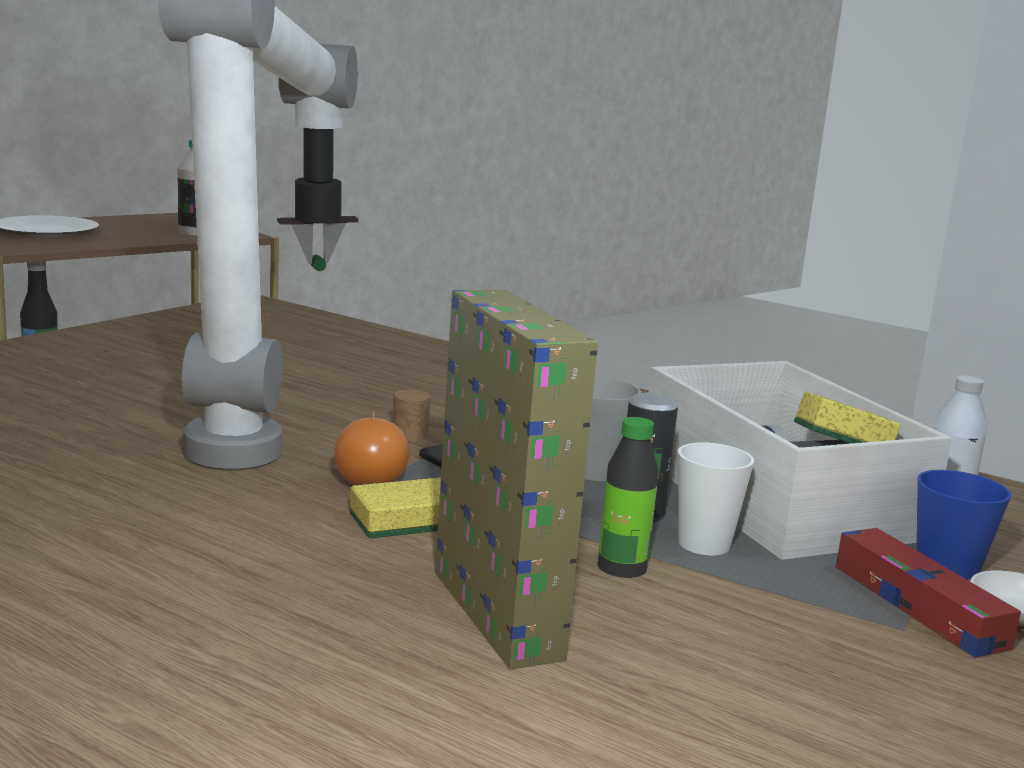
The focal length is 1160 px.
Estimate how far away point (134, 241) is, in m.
2.067
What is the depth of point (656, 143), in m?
5.188
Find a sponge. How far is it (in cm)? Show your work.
Pixel: (843, 421)
Edge pixels: (799, 407), (895, 439)
Size in pixels = √((895 - 799)² + (439 - 407)²) = 101 px
Real size ≈ 10.6 cm
Depth = focal length × real size / size in pixels = 1160 × 10.6 / 101 = 121.7 cm
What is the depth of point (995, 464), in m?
2.380
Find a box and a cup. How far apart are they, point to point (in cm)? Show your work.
Box: pixel (929, 592), depth ≈ 107.0 cm
Cup: pixel (710, 495), depth ≈ 116.6 cm
Difference across the image ≈ 20.3 cm
Depth difference = 116.6 - 107.0 = 9.6 cm
Distance = √(difference across the image² + depth difference²) = √(20.3² + 9.6²) = 22.5 cm
